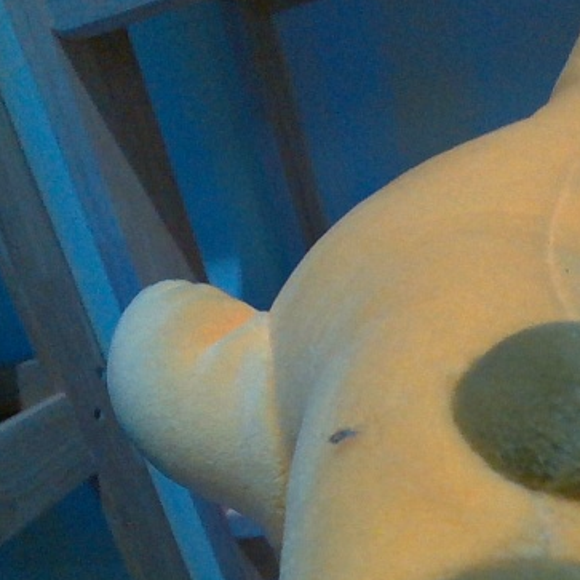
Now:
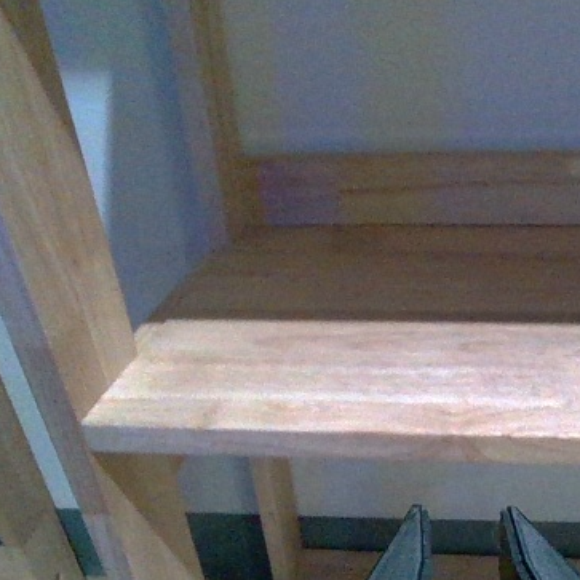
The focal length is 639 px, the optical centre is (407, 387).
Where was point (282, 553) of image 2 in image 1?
out of view
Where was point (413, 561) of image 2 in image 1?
on the gripper
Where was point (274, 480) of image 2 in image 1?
out of view
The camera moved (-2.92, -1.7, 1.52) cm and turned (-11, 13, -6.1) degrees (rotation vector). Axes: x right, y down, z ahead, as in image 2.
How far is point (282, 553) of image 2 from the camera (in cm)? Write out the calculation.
In image 1: out of view, so can't triangulate
Depth by eye ≈ 71.4 cm
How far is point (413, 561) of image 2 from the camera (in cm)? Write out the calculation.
In image 1: it moves with the camera, so can't triangulate
Depth by eye ≈ 8.3 cm
